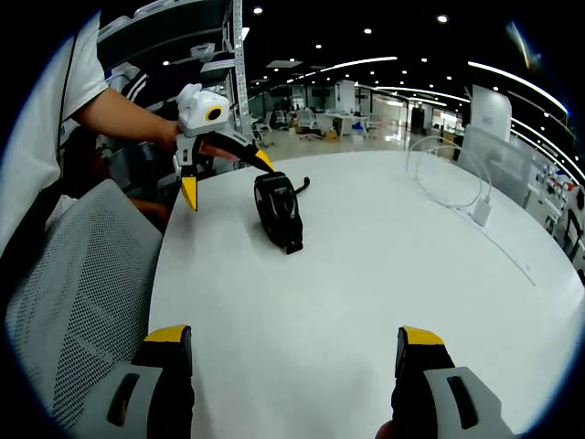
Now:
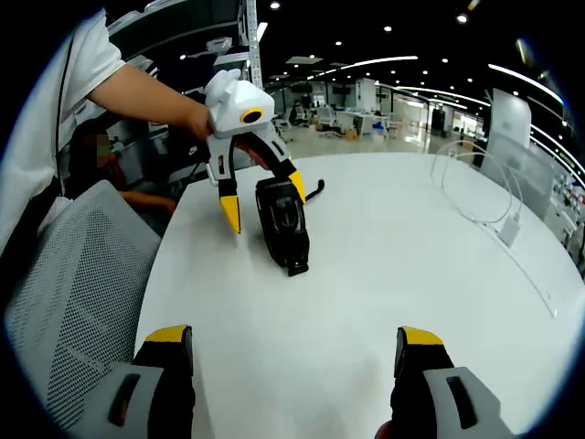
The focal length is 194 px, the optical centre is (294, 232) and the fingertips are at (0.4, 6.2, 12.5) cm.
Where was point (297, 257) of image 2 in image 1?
[293, 238]
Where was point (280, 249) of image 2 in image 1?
[278, 231]
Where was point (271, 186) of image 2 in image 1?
[269, 179]
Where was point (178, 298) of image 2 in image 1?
[186, 286]
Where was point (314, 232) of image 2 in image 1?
[305, 220]
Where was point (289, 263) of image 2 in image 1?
[286, 243]
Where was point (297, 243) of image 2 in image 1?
[292, 227]
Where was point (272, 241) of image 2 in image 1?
[271, 225]
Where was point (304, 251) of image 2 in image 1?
[299, 233]
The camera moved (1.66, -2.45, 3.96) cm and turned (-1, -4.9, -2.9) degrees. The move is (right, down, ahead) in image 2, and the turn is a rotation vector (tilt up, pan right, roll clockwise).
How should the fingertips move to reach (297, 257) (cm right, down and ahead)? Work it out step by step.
Match in image 1: (293, 238)
Lens distortion: small
With the camera's turn undone = (293, 238) rotated by (1, 4.9, 2.9) degrees = (309, 235)
Parallax in y = 235 - 257 = -22 px
Pixels from centre = 235 - 232 = 3 px
Depth = (focal length * move down - pixels from centre * move ahead) / parallax = (194 * (-2.45) - 3 * 3.96) / (-22) = (-475.3 - 11.88) / (-22) = -487.18 / (-22) = 22.1 cm
Right of the camera = (x - centre x) * depth / focal length = (297 - 294) * 22.1 / 194 = 0.3 cm
Down from the camera = (y - centre y) * depth / focal length = (257 - 232) * 22.1 / 194 = 2.8 cm
Offset = (right, down, depth) - fingertips = (0.3, 2.8, 22.1) - (0.4, 6.2, 12.5) = (-0.1, -3.4, 9.6) cm
Between the fingers? no
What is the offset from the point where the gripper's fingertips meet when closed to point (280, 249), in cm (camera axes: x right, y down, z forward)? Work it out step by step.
Match in image 1: (278, 231)
Lens distortion: small
With the camera's turn undone = (278, 231) rotated by (1, 4.9, 2.9) degrees = (295, 227)
Parallax in y = 227 - 249 = -22 px
Pixels from centre = 227 - 232 = -5 px
Depth = (focal length * move down - pixels from centre * move ahead) / parallax = (194 * (-2.45) - (-5) * 3.96) / (-22) = (-475.3 - (-19.8)) / (-22) = -455.5 / (-22) = 20.7 cm
Right of the camera = (x - centre x) * depth / focal length = (280 - 294) * 20.7 / 194 = -1.5 cm
Down from the camera = (y - centre y) * depth / focal length = (249 - 232) * 20.7 / 194 = 1.8 cm
Offset = (right, down, depth) - fingertips = (-1.5, 1.8, 20.7) - (0.4, 6.2, 12.5) = (-1.9, -4.4, 8.2) cm
Between the fingers? no
